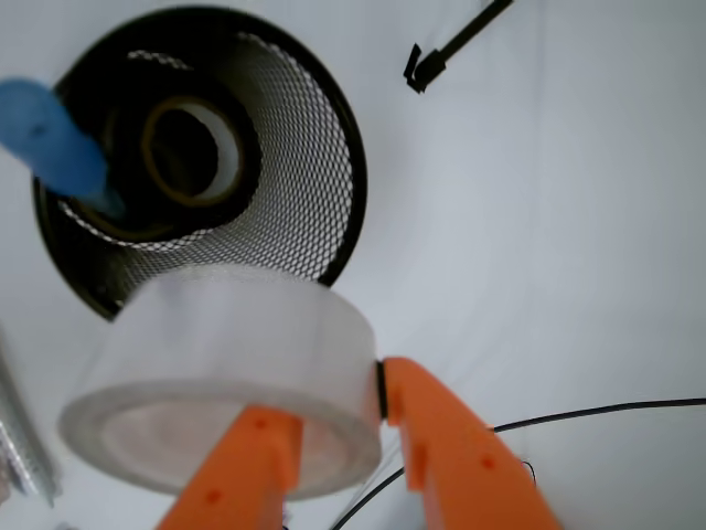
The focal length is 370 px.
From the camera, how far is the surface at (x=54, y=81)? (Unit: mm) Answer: Around 145 millimeters.
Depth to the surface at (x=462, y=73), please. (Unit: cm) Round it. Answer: Around 30 centimeters.
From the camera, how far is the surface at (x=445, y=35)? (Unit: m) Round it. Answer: Around 0.27 meters.
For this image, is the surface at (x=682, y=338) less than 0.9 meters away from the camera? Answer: Yep.
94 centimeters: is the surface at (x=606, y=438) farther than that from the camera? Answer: Nope.
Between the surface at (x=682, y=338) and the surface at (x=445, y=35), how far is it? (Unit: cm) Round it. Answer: Around 40 centimeters.
